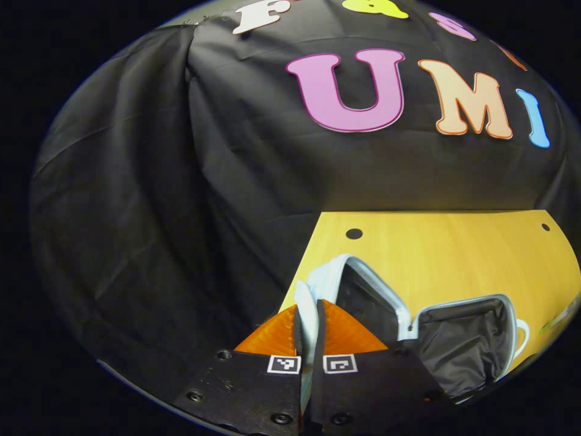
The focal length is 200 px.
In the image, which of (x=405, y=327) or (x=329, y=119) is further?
(x=329, y=119)

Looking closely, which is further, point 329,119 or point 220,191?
point 220,191

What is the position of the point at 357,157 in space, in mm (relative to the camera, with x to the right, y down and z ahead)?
(193, -206, 521)

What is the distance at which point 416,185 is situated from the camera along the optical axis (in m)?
0.507

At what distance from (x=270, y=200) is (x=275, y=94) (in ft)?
1.414

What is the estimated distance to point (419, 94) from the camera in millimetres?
322

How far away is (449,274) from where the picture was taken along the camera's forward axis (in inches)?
13.20

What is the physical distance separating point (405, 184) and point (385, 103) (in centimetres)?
29.1

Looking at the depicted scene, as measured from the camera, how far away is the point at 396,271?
0.411m

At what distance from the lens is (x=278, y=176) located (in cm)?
66.4

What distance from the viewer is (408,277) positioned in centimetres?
38.2

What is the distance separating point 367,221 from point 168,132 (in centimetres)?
73.9

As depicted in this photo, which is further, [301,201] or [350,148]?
[301,201]

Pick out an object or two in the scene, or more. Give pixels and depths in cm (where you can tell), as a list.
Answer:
- raised lid [348,275]
- white handle [522,339]
- wooden table [445,254]: 38.9 cm
- small pale-blue suitcase [405,316]: 25.8 cm

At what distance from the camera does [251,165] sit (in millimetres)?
662

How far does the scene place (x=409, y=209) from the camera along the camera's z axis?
0.574 m

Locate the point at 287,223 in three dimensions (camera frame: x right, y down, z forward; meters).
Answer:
(-0.014, 0.026, 0.783)

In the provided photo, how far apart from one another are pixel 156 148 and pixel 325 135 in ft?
1.657
